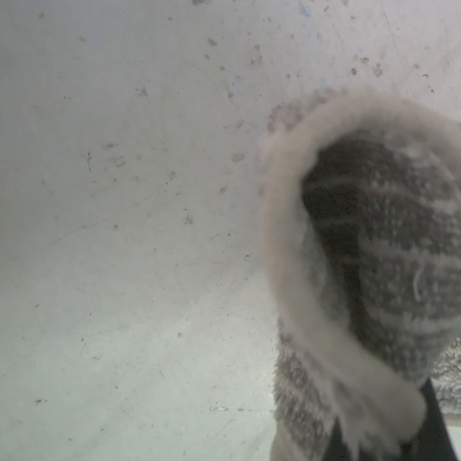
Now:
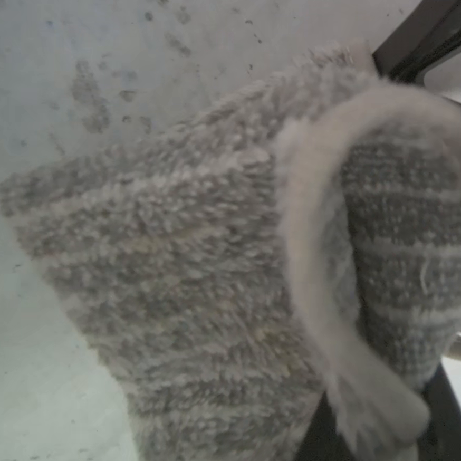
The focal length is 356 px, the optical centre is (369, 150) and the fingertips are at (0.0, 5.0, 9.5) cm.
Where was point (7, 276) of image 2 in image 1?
[240, 263]
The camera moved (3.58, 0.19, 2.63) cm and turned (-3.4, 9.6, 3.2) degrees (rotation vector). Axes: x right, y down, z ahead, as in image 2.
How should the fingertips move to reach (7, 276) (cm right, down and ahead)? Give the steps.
Match in image 1: (240, 263)
Lens distortion: small
With the camera's turn undone = (240, 263) rotated by (3.4, -9.6, -3.2) degrees = (177, 257)
Parallax in x = 177 − 7 = 170 px
Pixels from centre = 177 − 369 = -192 px
Depth = (focal length × move right − pixels from centre × move ahead) ÷ parallax = (356 × 3.58 − (-192) × 2.63) ÷ 170 = (1274.48 − (-504.96)) ÷ 170 = 1779.44 ÷ 170 = 10.5 cm
Right of the camera ≈ -10.7 cm
Down from the camera ≈ 3.5 cm
From the fingertips = (right, down, depth) − fingertips = (-10.7, 3.5, 10.5) − (0.0, 5.0, 9.5) = (-10.7, -1.5, 1.0) cm
Is that point where the fingertips would close? no
